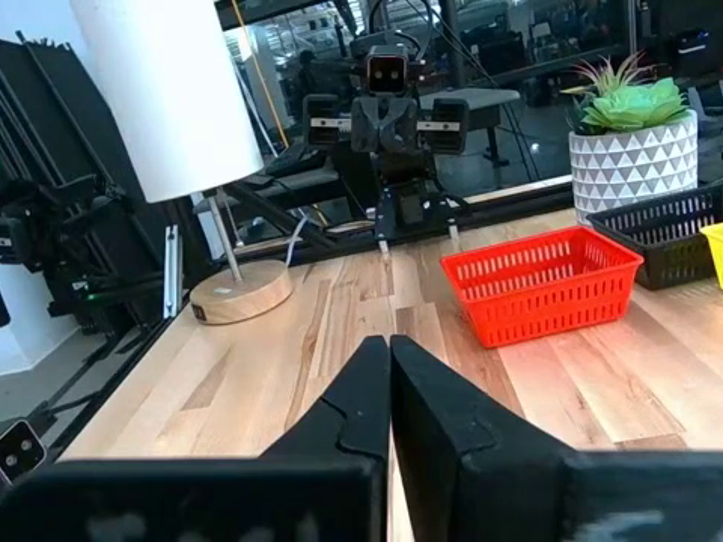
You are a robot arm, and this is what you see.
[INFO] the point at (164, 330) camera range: 669 mm
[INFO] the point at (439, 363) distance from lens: 89 mm
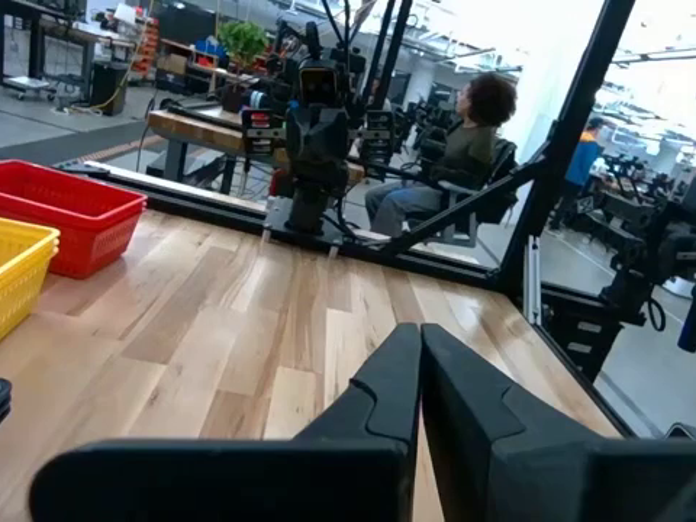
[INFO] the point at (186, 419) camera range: 361 mm
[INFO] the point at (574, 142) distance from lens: 727 mm
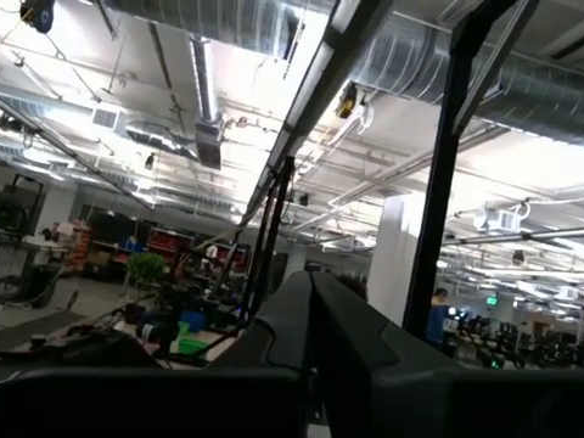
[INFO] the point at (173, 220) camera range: 5540 mm
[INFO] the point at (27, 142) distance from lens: 5273 mm
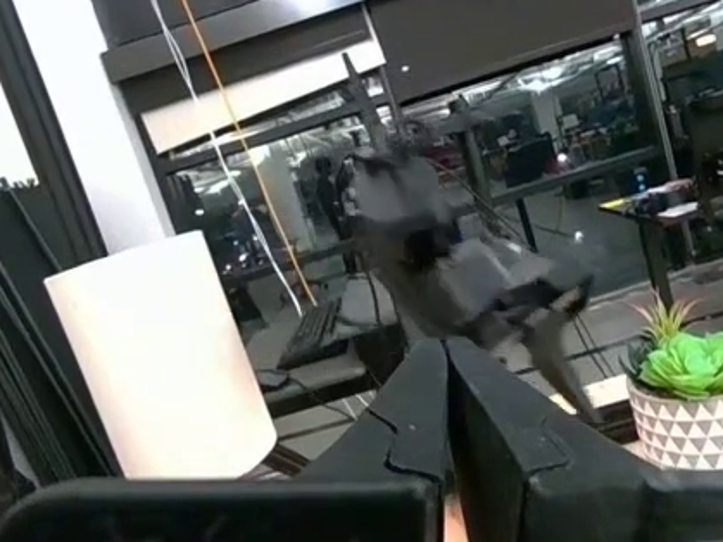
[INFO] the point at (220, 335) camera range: 579 mm
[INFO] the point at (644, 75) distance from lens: 3519 mm
